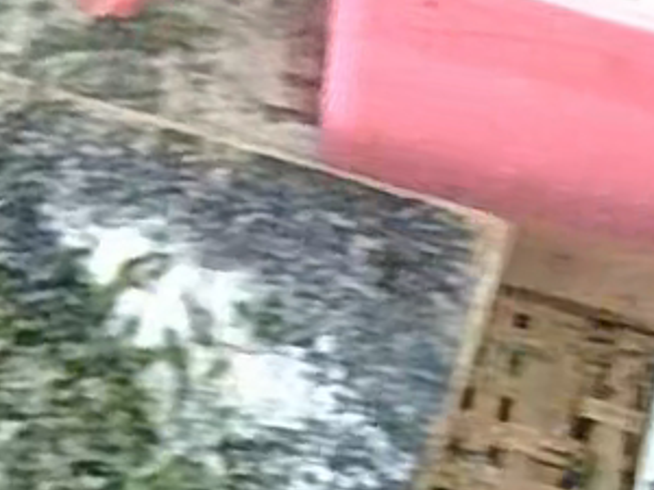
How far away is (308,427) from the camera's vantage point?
47.9cm

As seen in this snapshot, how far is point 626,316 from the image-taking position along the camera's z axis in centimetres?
52.5

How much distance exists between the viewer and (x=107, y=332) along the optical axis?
493 millimetres

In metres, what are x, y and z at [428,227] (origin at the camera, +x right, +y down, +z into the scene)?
(0.040, -0.007, 0.518)

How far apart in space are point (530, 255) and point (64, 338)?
0.185 m

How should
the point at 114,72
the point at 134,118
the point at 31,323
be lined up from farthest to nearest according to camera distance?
the point at 114,72
the point at 134,118
the point at 31,323

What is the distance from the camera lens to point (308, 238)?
0.518 metres

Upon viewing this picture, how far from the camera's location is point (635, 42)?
500 millimetres

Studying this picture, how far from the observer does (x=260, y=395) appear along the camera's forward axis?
1.591 feet

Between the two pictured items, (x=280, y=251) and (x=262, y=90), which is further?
(x=262, y=90)

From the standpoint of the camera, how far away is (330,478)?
469 millimetres

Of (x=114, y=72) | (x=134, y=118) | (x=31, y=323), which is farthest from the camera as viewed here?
(x=114, y=72)

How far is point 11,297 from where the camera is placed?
499mm

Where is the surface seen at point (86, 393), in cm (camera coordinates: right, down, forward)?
(-8.6, 5.3, 47.1)

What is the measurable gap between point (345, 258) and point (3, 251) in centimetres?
13.3

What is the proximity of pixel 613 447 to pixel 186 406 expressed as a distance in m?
0.160

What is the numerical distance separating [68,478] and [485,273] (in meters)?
0.173

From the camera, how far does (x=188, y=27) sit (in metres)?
0.684

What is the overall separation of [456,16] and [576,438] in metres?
0.169

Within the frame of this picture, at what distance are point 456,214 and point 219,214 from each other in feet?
0.306

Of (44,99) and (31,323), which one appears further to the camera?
(44,99)

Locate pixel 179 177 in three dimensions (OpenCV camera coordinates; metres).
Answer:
(-0.059, -0.027, 0.528)

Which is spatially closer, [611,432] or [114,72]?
[611,432]
